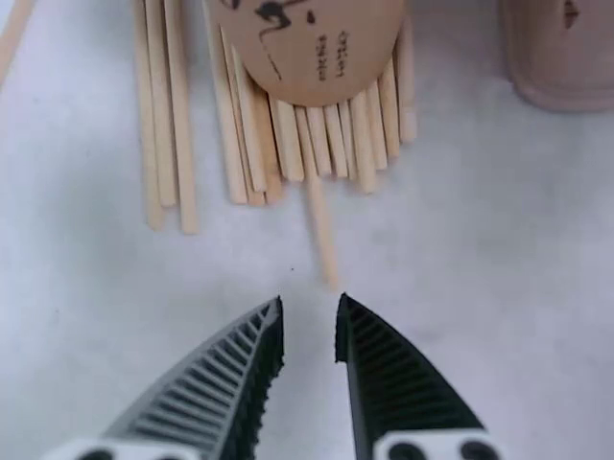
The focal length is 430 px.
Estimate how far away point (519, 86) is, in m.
0.17
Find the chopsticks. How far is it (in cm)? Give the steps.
Location: (287, 144)
Edge pixels: (280, 101), (294, 181)
Size in the image = sqrt((294 - 280)^2 + (181 - 101)^2) = 81 px
Actual size: about 3.1 cm
Depth = focal length * actual size / size in the image = 430 * 3.1 / 81 = 16.5 cm
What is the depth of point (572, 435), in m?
0.18
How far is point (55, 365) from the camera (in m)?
0.20
